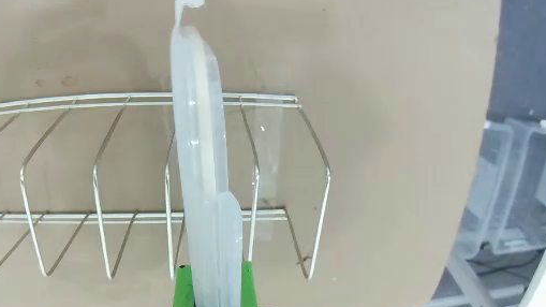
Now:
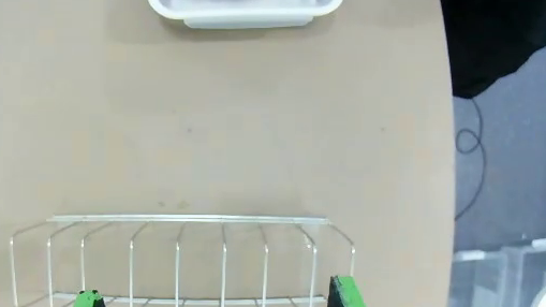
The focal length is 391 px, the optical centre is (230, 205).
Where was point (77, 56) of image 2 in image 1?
out of view
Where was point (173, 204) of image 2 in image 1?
[56, 81]
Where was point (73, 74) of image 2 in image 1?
out of view
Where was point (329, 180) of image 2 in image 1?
[303, 36]
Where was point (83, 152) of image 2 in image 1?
out of view
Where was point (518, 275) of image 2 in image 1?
[521, 152]
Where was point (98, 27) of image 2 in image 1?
out of view
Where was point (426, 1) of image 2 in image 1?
out of view
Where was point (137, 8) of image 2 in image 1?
out of view
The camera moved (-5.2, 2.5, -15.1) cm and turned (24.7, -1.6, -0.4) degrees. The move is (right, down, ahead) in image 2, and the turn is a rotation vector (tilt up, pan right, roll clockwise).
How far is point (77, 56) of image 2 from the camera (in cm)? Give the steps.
Same point in image 1: out of view, so can't triangulate
Depth ≈ 40.2 cm
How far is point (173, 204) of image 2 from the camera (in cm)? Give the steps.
Same point in image 1: (56, 81)
Lens distortion: too large to triangulate
Depth ≈ 40.8 cm
